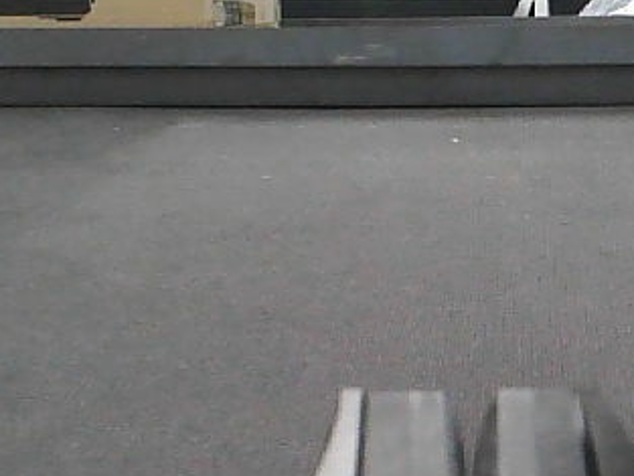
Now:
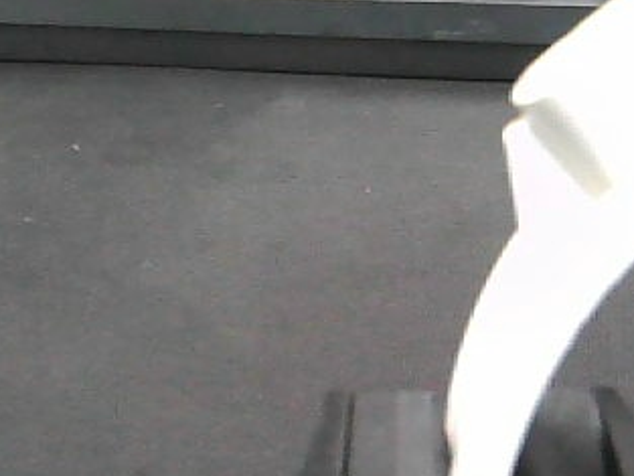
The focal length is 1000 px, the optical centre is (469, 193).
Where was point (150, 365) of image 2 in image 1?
[27, 300]
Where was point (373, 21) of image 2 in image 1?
[275, 48]
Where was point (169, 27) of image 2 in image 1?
[68, 62]
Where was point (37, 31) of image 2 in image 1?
out of view
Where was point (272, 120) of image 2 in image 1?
[171, 137]
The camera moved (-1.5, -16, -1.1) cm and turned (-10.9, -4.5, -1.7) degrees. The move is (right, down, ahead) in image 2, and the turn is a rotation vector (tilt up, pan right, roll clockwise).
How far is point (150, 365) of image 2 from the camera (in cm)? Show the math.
In image 1: (27, 300)
Lens distortion: small
Without the rotation = (27, 300) rotated by (10.9, 4.5, 1.7) degrees = (118, 97)
Parallax in y = 97 − 365 = -268 px
Pixels from centre = 97 − 193 = -96 px
Depth = (focal length × move down − pixels from centre × move ahead) ÷ parallax = (1000 × (-16) − (-96) × (-1.1)) ÷ (-268) = (-16000 − 105.6) ÷ (-268) = -16105.6 ÷ (-268) = 60.1 cm
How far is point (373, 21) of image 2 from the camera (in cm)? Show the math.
In image 1: (275, 48)
Lens distortion: small
Without the rotation = (275, 48) rotated by (10.9, 4.5, 1.7) degrees = (356, -156)
Parallax in y = -156 − 21 = -177 px
Pixels from centre = -156 − 193 = -349 px
Depth = (focal length × move down − pixels from centre × move ahead) ÷ parallax = (1000 × (-16) − (-349) × (-1.1)) ÷ (-177) = (-16000 − 383.9) ÷ (-177) = -16383.9 ÷ (-177) = 92.6 cm
